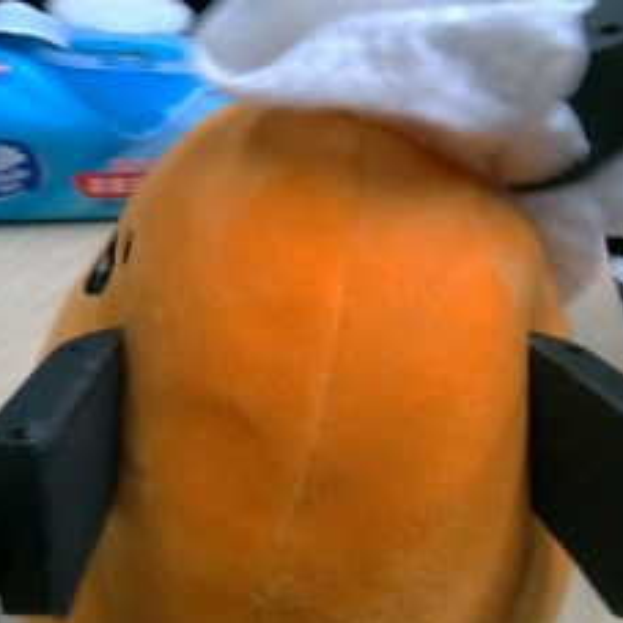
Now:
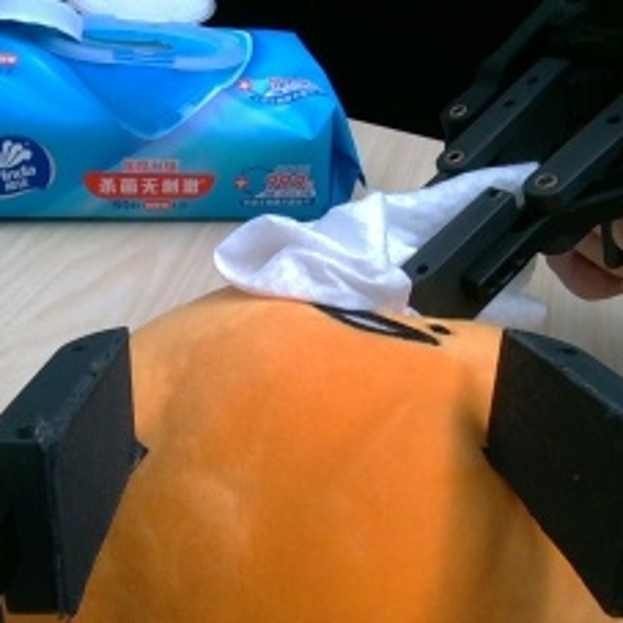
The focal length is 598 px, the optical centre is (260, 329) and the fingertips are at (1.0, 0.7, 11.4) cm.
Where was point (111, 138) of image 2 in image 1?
[99, 140]
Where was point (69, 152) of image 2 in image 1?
[60, 154]
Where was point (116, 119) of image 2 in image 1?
[104, 121]
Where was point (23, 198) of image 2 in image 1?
[16, 201]
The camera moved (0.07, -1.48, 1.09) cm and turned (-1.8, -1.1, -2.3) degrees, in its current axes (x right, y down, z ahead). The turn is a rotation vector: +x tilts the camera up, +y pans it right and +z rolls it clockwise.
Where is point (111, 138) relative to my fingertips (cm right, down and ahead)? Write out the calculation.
In image 1: (99, 140)
Lens distortion: small
Without the rotation = (99, 140) rotated by (1.8, 1.1, 2.3) degrees = (118, 114)
Shift in y = 114 - 138 = -24 px
Pixels from centre = 114 - 329 = -215 px
Depth = (focal length · move down - pixels from centre · move ahead) / shift = (598 · (-1.48) - (-215) · 1.09) / (-24) = (-885.04 - (-234.35)) / (-24) = -650.69 / (-24) = 27.1 cm
Right of the camera = (x - centre x) · depth / focal length = (111 - 260) · 27.1 / 598 = -6.8 cm
Down from the camera = (y - centre y) · depth / focal length = (138 - 329) · 27.1 / 598 = -8.7 cm
Offset = (right, down, depth) - fingertips = (-6.8, -8.7, 27.1) - (1.0, 0.7, 11.4) = (-7.8, -9.4, 15.7) cm
Would closing now pinch that exact spot? no
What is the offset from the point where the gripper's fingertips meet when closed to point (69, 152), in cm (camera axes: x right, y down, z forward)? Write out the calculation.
In image 1: (60, 154)
Lens distortion: small
Without the rotation = (60, 154) rotated by (1.8, 1.1, 2.3) degrees = (78, 127)
Shift in y = 127 - 152 = -25 px
Pixels from centre = 127 - 329 = -202 px
Depth = (focal length · move down - pixels from centre · move ahead) / shift = (598 · (-1.48) - (-202) · 1.09) / (-25) = (-885.04 - (-220.18)) / (-25) = -664.86 / (-25) = 26.6 cm
Right of the camera = (x - centre x) · depth / focal length = (69 - 260) · 26.6 / 598 = -8.5 cm
Down from the camera = (y - centre y) · depth / focal length = (152 - 329) · 26.6 / 598 = -7.9 cm
Offset = (right, down, depth) - fingertips = (-8.5, -7.9, 26.6) - (1.0, 0.7, 11.4) = (-9.5, -8.6, 15.2) cm
Would closing now pinch that exact spot? no
